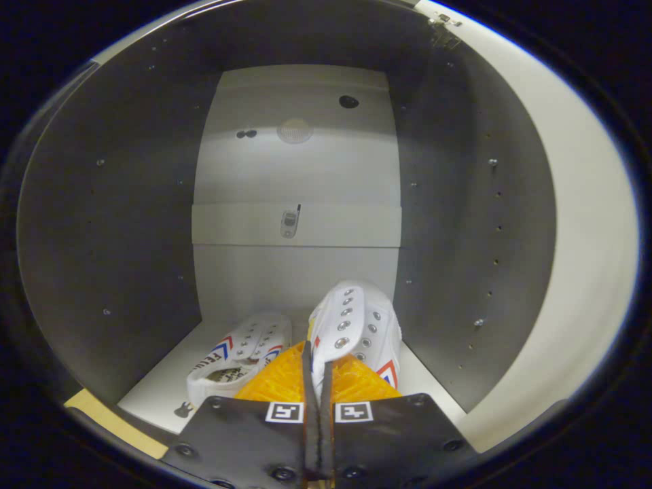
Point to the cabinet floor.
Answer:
[160,397]

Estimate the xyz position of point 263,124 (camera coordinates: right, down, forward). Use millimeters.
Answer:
(-106, -241, 325)

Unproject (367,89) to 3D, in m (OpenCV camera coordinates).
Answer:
(0.085, -0.360, 0.337)

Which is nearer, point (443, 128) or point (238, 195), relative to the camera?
point (443, 128)

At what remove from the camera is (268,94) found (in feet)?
1.045

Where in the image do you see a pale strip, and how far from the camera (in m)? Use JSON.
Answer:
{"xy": [297, 225], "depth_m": 0.343}

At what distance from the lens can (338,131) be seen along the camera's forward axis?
33.9cm

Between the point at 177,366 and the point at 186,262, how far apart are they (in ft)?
0.619

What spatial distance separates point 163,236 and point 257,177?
0.178m

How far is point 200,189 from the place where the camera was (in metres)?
0.322

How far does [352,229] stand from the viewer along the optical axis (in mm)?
351

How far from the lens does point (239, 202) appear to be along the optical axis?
13.06 inches

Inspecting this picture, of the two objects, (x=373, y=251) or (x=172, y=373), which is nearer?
(x=172, y=373)

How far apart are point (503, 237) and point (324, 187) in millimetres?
272

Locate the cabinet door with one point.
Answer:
(589, 244)

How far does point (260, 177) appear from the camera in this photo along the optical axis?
1.090 feet

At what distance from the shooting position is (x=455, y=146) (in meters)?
0.181

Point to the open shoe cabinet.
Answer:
(110, 238)

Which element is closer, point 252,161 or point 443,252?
point 443,252

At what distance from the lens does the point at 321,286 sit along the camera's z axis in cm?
35.5

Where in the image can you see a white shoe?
(358, 325)

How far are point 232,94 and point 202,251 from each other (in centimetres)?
35.3
